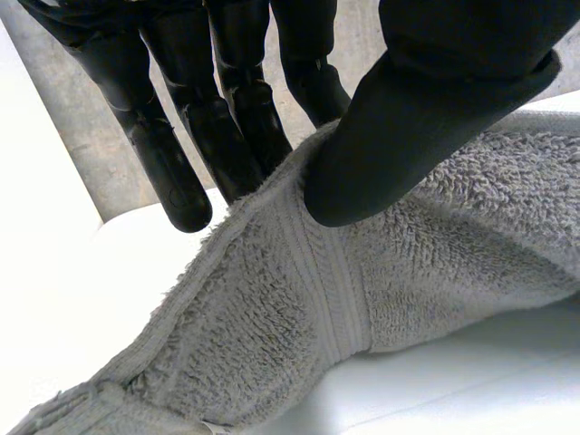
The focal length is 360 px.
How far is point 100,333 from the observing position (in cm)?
36.3

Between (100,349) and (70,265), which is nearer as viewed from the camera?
(100,349)

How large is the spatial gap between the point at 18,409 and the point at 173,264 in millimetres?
206

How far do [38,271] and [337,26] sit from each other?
59.7 cm

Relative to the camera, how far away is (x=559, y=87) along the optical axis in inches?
29.18

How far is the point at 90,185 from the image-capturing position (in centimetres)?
65.3

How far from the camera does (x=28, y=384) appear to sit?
1.049ft

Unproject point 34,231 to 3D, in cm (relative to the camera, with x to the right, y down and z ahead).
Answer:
(-33.8, 1.5, 46.6)

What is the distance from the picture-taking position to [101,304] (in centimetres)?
40.8

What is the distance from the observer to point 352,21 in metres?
0.622

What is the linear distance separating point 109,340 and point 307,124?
1.627 ft

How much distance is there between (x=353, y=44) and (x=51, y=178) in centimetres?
55.0

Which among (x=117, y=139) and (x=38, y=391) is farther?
(x=117, y=139)

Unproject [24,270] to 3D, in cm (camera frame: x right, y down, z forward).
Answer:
(-32.2, 6.0, 42.5)

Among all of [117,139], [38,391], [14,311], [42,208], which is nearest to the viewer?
[38,391]

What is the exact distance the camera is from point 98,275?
0.477 meters

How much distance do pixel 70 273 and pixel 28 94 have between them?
286mm

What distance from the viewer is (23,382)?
1.061 feet

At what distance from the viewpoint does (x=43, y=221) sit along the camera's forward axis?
49.0cm

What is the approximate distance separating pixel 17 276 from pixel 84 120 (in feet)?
1.020

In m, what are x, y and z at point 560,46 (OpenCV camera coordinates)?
(0.538, -0.347, 0.705)

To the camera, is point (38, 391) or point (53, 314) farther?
point (53, 314)

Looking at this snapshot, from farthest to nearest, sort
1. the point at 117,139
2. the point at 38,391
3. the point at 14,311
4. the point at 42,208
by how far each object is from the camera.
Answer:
the point at 117,139 > the point at 42,208 > the point at 14,311 > the point at 38,391
